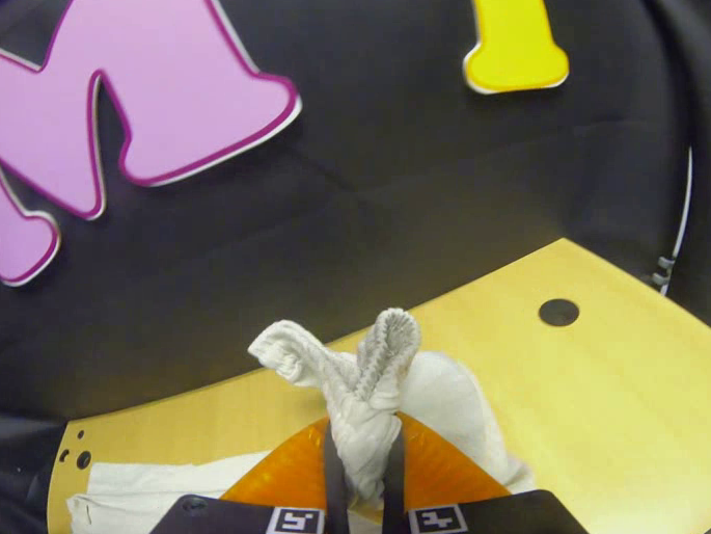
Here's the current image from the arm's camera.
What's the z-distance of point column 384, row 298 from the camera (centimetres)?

44.7 cm

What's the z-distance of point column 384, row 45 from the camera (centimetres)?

22.4 cm

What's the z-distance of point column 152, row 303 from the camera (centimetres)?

32.7 cm

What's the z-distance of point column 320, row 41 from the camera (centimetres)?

20.8 cm

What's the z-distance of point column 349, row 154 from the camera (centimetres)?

28.9 cm

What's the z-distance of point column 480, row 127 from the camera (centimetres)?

30.7 cm

